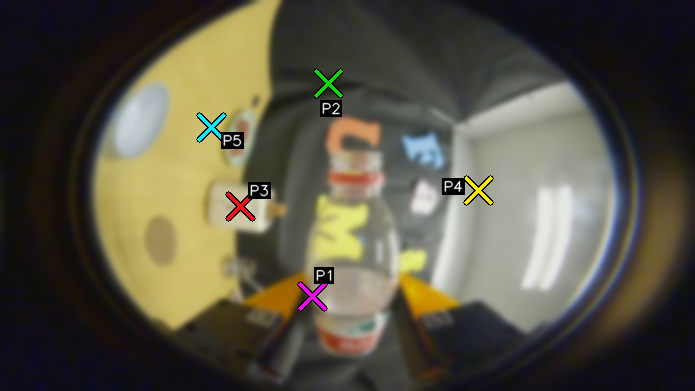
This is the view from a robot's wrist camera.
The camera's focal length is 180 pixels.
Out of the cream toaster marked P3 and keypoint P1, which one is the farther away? cream toaster marked P3
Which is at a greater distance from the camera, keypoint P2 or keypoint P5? keypoint P2
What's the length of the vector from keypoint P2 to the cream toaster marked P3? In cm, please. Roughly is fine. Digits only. 89
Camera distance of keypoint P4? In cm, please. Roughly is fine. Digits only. 187
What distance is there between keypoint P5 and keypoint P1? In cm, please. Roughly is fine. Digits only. 45
